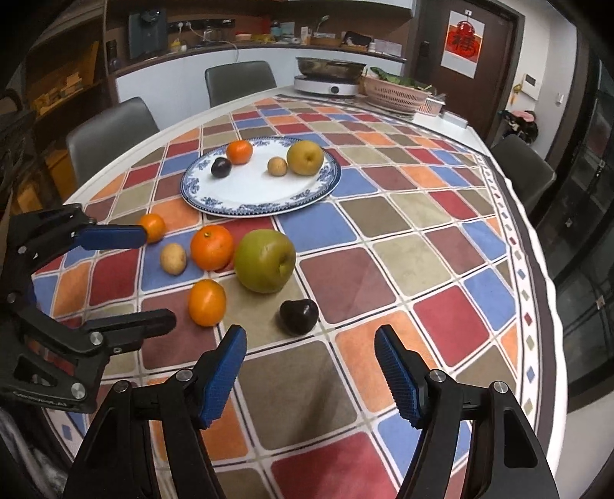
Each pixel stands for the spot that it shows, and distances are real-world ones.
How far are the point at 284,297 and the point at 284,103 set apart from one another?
2.158 ft

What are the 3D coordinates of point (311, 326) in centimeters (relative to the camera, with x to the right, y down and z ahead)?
(0.1, 4.3, 16.1)

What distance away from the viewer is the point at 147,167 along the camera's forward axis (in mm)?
329

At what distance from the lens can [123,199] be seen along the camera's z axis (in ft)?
0.886

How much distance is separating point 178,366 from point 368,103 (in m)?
0.882

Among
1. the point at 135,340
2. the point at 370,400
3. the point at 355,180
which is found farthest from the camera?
the point at 355,180

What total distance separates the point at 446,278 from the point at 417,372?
0.560ft

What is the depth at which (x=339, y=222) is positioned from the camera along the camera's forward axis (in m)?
0.253

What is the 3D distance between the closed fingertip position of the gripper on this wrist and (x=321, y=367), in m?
0.046

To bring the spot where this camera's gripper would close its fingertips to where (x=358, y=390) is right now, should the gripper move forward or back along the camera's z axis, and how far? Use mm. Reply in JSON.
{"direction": "forward", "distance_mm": 18}

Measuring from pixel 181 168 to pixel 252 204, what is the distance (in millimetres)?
182

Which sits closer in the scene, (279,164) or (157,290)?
(157,290)

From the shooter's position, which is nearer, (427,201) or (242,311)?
(242,311)

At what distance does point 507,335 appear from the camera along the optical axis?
17.4 cm

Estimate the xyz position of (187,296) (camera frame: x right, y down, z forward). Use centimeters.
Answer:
(-10.6, 2.7, 18.3)

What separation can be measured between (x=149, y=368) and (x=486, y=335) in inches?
11.70

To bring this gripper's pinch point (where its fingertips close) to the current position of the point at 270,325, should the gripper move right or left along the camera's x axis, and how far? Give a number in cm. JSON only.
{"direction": "left", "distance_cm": 3.2}

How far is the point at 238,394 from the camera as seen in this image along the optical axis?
140mm

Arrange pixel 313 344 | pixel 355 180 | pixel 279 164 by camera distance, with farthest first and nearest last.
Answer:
pixel 355 180 → pixel 279 164 → pixel 313 344

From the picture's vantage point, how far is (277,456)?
11.4cm

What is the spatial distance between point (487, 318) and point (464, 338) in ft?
0.141

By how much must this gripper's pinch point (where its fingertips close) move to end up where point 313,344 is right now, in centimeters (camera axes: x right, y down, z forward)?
(0.1, 2.2, 3.9)

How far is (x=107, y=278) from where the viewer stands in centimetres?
18.4

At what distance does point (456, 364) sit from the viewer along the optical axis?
15.9 cm

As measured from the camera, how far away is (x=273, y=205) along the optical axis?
24.4 cm

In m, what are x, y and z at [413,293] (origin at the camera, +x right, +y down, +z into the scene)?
(0.094, 0.027, 0.201)

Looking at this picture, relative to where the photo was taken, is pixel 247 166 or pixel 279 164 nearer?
pixel 279 164
